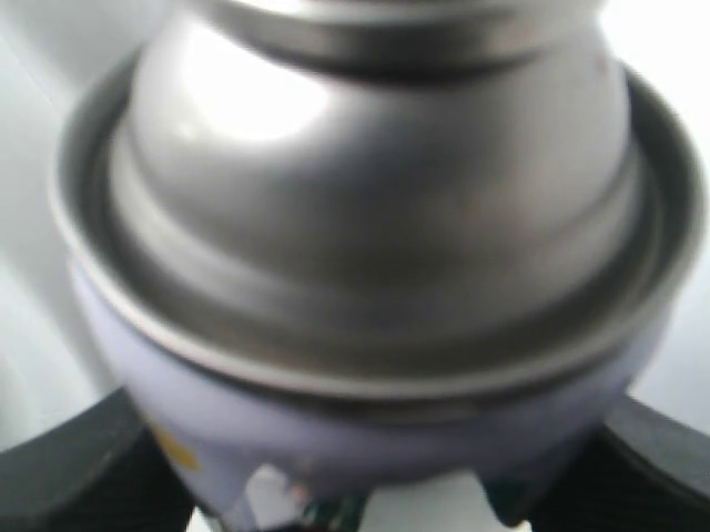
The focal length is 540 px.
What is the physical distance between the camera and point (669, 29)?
0.550 ft

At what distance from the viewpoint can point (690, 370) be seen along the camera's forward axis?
0.567 ft

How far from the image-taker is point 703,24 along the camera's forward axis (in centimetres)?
16.0

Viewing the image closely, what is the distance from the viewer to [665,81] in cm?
17.0

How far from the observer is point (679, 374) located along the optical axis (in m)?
0.18

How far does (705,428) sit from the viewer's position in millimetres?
171

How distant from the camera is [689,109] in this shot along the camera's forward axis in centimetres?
16.5

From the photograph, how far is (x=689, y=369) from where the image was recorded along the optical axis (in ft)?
0.57
